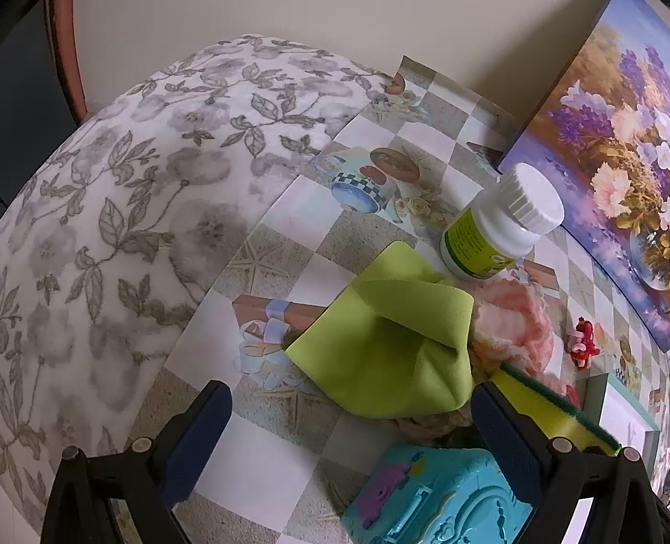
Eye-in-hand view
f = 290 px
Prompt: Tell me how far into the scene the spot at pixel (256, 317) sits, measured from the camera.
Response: 18.3 centimetres.

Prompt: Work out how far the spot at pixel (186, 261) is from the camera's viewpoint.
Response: 18.9 centimetres.

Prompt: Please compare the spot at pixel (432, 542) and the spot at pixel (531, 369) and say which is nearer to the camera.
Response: The spot at pixel (432, 542).

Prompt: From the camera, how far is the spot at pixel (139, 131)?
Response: 23.5 centimetres.

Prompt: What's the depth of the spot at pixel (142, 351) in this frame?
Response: 15.6 centimetres.

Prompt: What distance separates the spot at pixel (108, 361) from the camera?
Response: 14.7 centimetres.

